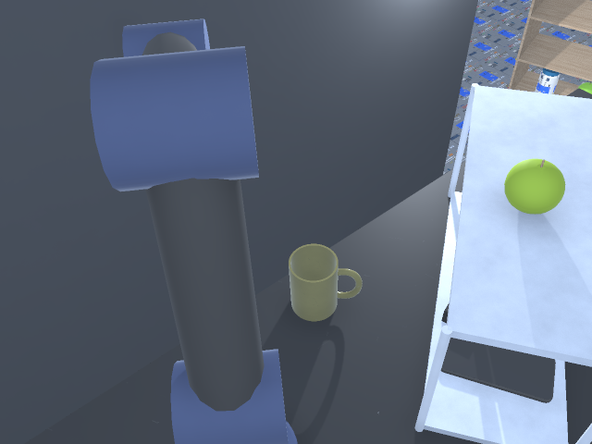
Question: Estimate, in the real 3D scene, the distance from the phone at pixel (501, 369) to the mug at pixel (321, 292). I need it in cm.
Answer: 26.9cm.

Question: I'd like the distance from the camera to the mug at pixel (321, 292). I need it in cm.
Answer: 82.8cm.

Question: camera distance: pixel (2, 339) less than the phone at pixel (501, 369)?
Answer: No.

Question: hey which is further back, pixel (568, 8) or pixel (534, 335)
Answer: Pixel (568, 8).

